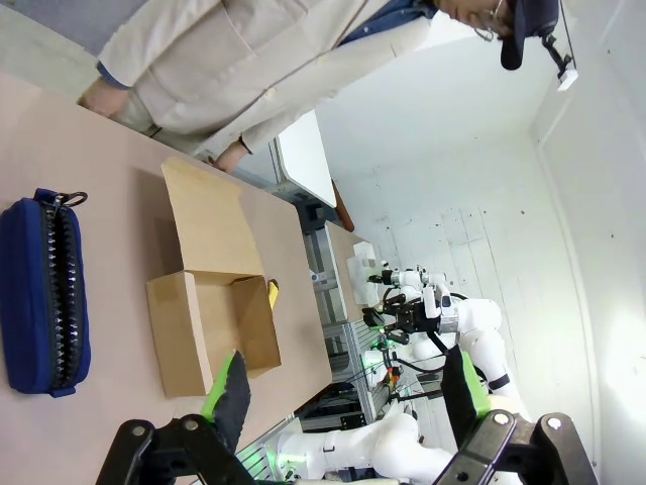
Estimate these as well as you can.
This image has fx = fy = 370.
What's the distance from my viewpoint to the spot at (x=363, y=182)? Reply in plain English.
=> About 3.47 metres from the camera.
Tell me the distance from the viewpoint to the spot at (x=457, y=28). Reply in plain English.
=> Roughly 1.64 metres.
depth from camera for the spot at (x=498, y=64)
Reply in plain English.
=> Maybe 1.98 metres.
